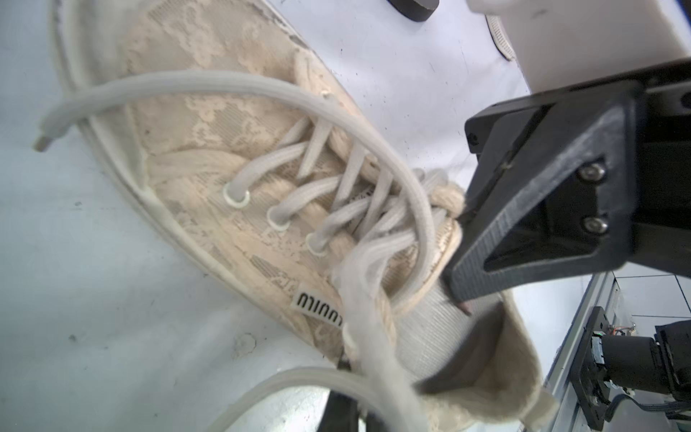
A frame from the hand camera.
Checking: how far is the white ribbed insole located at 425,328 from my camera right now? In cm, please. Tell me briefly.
In this image, the depth of the white ribbed insole located at 425,328 is roughly 8.9cm.

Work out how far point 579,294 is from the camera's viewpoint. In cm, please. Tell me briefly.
Relative to the camera, point 579,294 sits at a depth of 41.2cm.

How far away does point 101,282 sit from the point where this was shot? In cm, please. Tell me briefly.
Point 101,282 sits 9.5cm from the camera.

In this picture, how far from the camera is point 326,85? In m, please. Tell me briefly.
In camera coordinates, point 326,85 has a depth of 0.089m.

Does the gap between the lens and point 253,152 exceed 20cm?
nope

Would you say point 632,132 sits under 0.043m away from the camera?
nope

